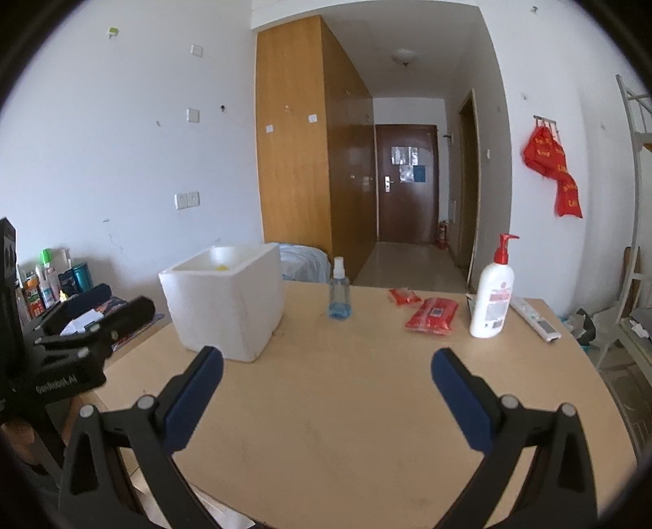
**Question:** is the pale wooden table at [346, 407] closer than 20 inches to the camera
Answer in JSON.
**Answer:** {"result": true}

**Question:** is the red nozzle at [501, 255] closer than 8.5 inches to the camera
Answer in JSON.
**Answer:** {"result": false}

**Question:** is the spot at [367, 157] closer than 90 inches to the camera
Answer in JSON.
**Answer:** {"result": false}

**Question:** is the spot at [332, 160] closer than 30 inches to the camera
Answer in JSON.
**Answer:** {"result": false}

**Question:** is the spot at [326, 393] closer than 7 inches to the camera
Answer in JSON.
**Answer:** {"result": false}

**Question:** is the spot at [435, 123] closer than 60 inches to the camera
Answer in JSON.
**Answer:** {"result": false}

